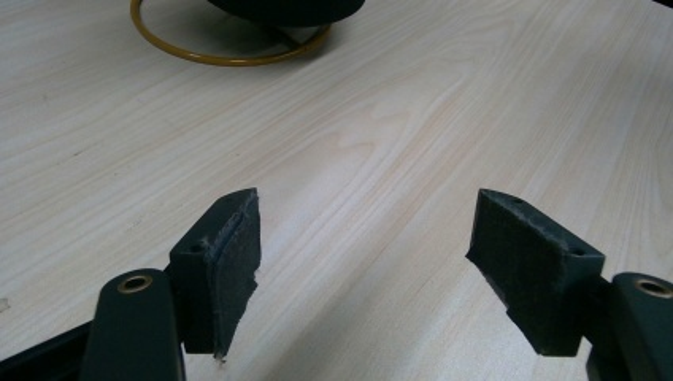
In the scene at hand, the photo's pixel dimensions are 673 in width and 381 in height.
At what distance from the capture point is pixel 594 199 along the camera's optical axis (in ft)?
0.709

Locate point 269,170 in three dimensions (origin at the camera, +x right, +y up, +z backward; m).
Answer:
(-0.039, 0.011, -0.197)

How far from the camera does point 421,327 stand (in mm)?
157

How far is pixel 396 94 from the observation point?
0.250 metres

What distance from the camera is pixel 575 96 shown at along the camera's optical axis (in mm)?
280

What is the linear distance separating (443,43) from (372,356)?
263 millimetres

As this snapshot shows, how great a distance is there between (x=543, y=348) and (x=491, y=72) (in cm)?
26.1

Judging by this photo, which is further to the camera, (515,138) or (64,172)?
(515,138)

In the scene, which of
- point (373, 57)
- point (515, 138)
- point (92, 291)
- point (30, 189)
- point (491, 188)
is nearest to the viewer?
point (92, 291)

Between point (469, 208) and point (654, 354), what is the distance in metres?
0.154

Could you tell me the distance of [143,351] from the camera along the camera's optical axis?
51 millimetres

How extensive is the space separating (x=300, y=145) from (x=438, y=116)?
102 mm

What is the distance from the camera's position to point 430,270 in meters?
0.174

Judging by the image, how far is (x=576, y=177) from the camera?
0.226 metres

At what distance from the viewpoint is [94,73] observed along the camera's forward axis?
222 millimetres

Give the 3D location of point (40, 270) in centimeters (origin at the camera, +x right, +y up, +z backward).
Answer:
(-13.0, -3.5, -15.0)

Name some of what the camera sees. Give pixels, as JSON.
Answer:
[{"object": "thin yellow-brown ring", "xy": [221, 53]}, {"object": "black cap", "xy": [286, 8]}]

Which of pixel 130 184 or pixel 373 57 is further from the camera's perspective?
pixel 373 57
